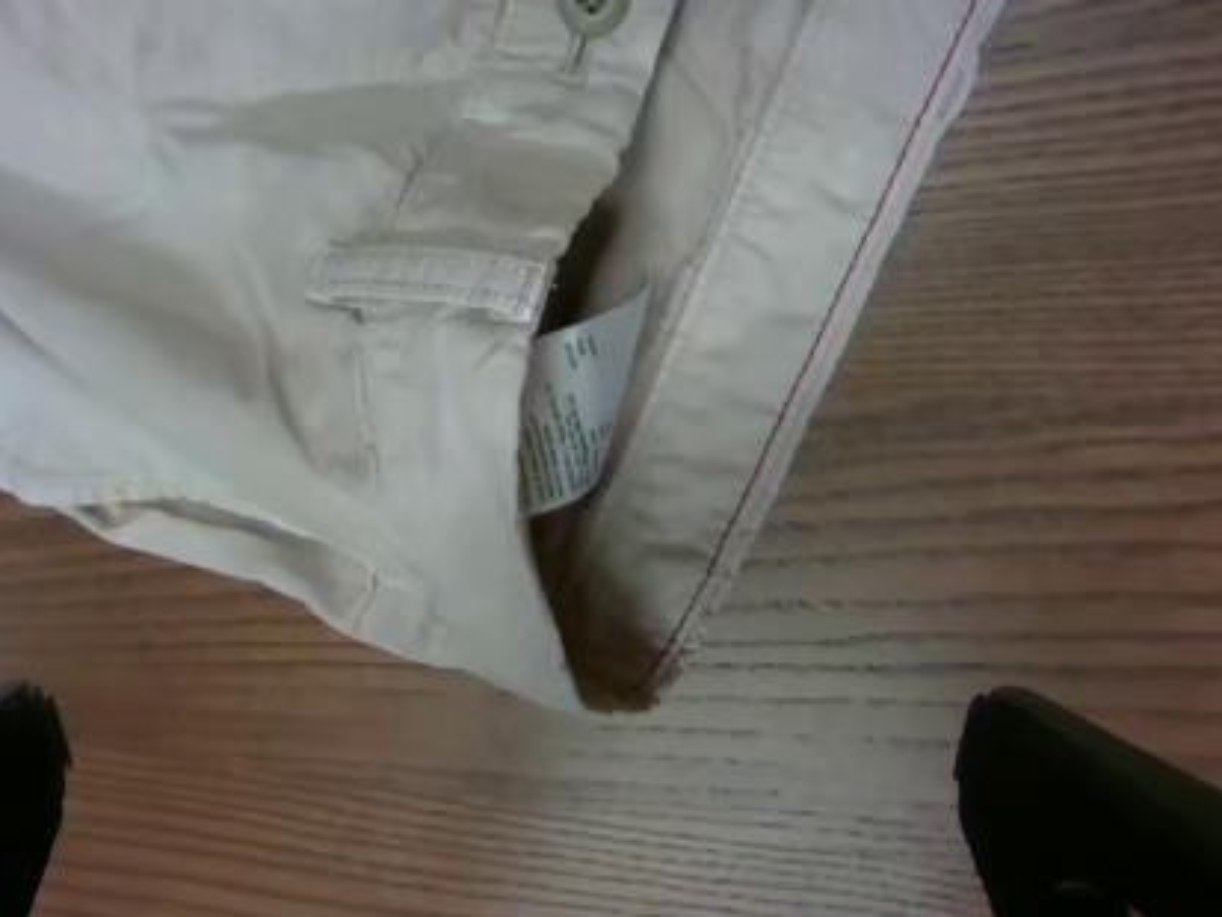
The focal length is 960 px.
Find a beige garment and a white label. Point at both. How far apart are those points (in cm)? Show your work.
Beige garment: pixel (99, 155), depth ≈ 28.4 cm
White label: pixel (581, 356), depth ≈ 20.3 cm
Offset across the image ≈ 15.0 cm
Depth offset = 28.4 - 20.3 = 8.1 cm
Distance = sqrt(offset across the image^2 + depth offset^2) = sqrt(15.0^2 + 8.1^2) = 17.0 cm
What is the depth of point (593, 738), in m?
0.265
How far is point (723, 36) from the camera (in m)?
0.231
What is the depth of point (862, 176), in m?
0.226
